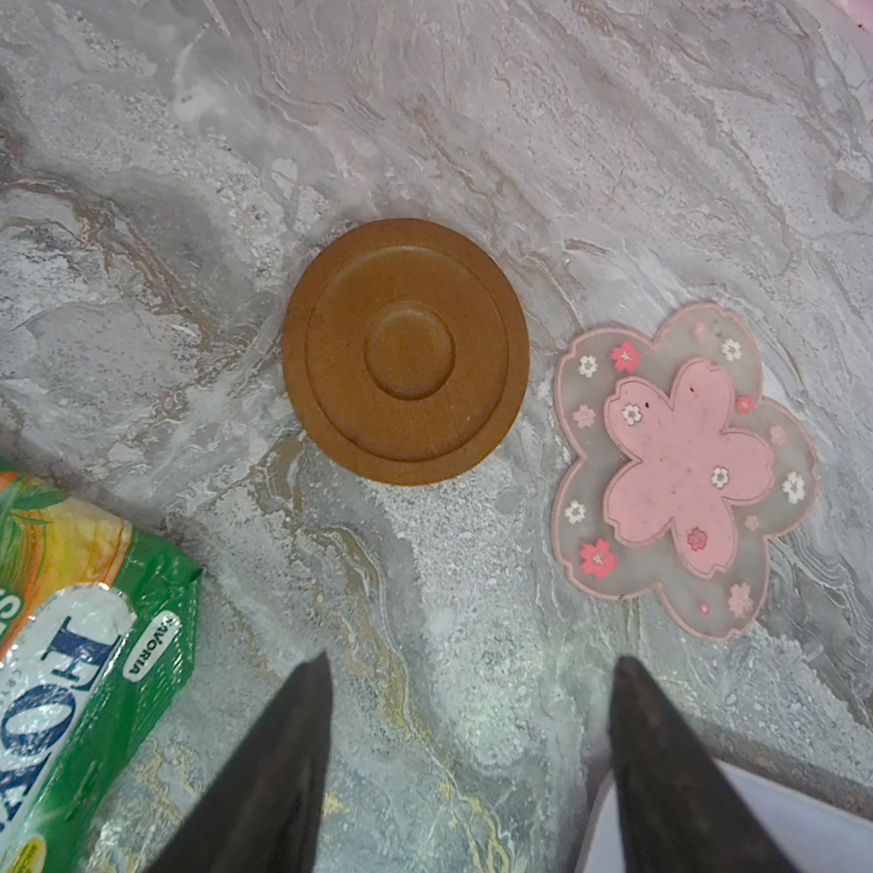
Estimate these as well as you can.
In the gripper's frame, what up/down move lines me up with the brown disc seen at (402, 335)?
2.8 cm down
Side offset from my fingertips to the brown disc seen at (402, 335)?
3.0 cm to the left
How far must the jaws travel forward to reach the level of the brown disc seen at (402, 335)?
17.6 cm
